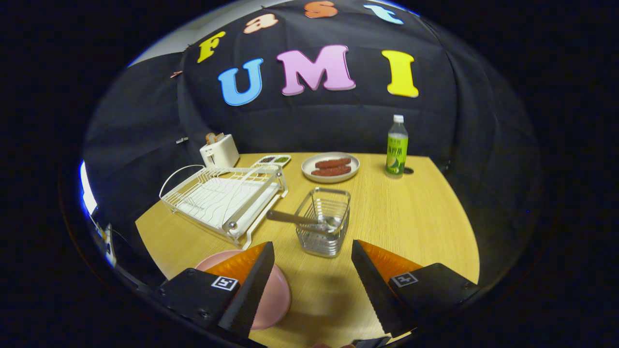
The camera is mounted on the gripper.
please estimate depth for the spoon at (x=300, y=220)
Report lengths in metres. approx. 0.240m
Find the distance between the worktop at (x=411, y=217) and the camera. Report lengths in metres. approx. 0.312m
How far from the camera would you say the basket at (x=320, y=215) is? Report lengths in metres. approx. 0.338m
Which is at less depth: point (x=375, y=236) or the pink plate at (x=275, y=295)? the pink plate at (x=275, y=295)
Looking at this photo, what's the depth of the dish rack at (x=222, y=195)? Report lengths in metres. approx. 0.481m
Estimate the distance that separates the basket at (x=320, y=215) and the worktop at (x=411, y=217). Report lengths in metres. approx. 0.216m
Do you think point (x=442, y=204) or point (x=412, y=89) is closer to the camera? point (x=442, y=204)
